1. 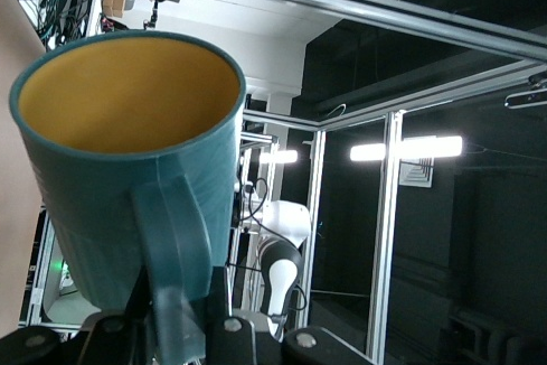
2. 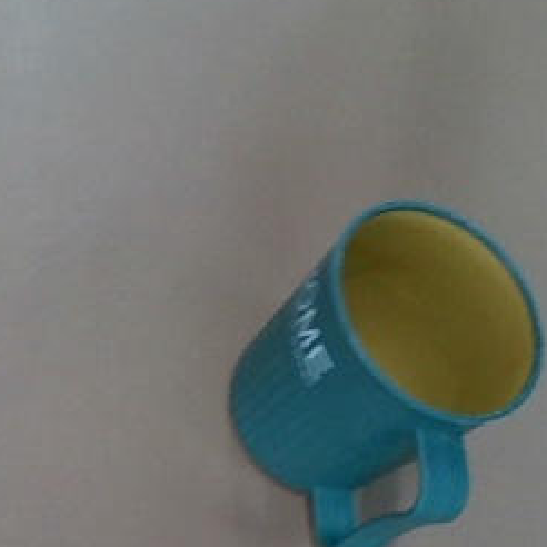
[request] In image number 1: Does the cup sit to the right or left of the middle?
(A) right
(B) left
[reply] (B) left
